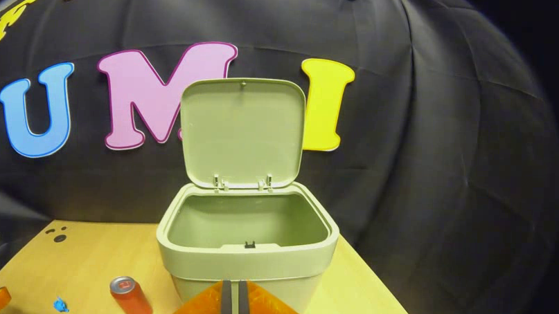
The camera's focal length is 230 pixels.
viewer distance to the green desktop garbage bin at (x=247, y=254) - 7.3 in
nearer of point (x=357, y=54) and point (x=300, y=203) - point (x=300, y=203)
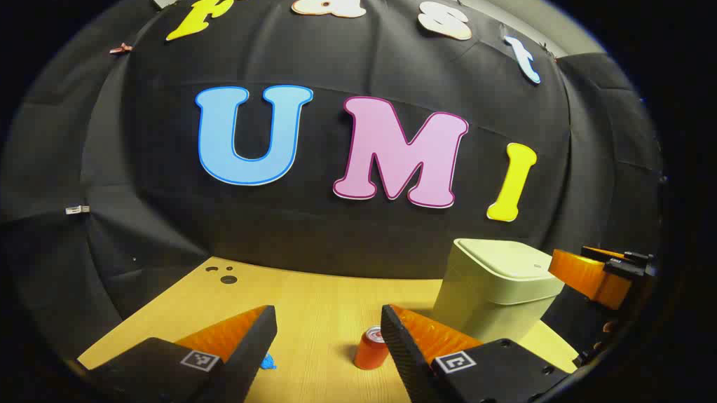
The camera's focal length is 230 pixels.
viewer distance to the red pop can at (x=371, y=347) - 12.4 in
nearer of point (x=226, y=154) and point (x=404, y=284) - point (x=226, y=154)
